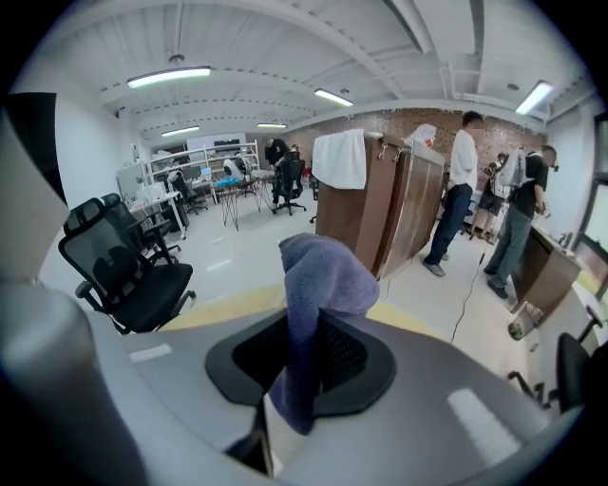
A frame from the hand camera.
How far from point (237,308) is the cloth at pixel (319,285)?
0.23 meters
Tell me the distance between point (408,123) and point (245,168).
3.73 meters
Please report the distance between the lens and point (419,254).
1.39 meters
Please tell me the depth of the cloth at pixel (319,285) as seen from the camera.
0.10 meters
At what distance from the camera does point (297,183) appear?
2.54 meters
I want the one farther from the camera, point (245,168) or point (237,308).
point (245,168)
